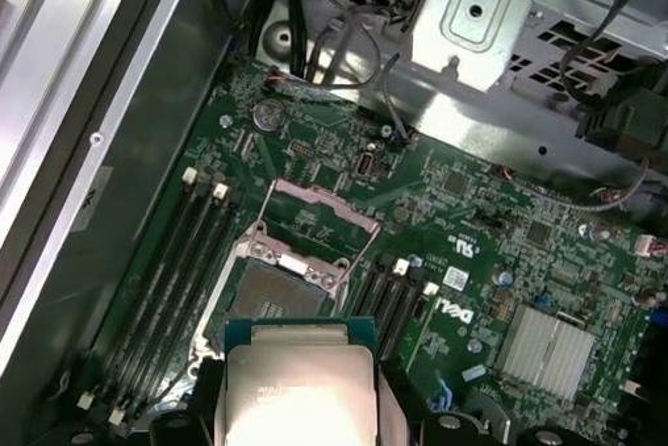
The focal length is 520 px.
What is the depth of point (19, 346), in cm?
17.6
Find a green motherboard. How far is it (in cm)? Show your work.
Pixel: (288, 167)
Opposite edges: (147, 225), (605, 420)
Apparent size = sqrt((605 - 147)^2 + (420 - 225)^2) = 498 px
True size ≈ 29.8 cm
Distance from the camera = focal length * true size / apparent size = 520 * 29.8 / 498 = 31.1 cm
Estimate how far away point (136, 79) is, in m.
0.179
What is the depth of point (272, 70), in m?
0.328
